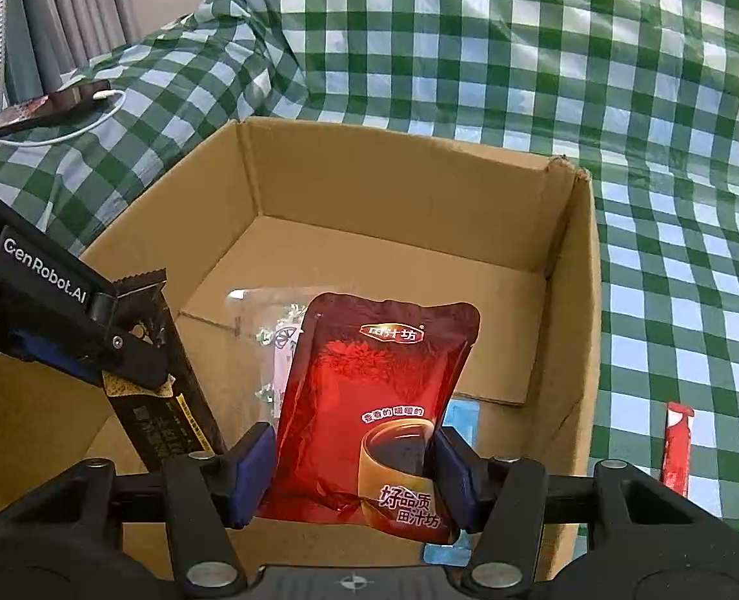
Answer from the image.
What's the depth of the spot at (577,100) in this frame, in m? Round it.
0.52 meters from the camera.

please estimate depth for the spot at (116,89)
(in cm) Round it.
Close to 42 centimeters.

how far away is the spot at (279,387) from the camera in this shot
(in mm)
That's 291 millimeters.

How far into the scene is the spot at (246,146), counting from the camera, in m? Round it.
0.39 meters or so.

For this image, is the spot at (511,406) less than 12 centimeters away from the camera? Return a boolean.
false

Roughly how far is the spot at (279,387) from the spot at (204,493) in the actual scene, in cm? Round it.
Approximately 22 centimeters.

